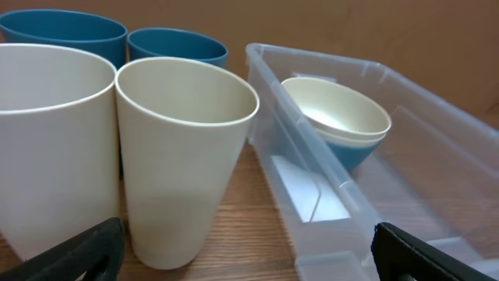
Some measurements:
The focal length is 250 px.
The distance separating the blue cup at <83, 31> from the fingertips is 260 millimetres.
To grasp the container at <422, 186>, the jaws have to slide right.
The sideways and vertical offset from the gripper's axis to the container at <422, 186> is 270 millimetres right and 166 millimetres down.
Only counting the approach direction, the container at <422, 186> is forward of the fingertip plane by 253 millimetres.
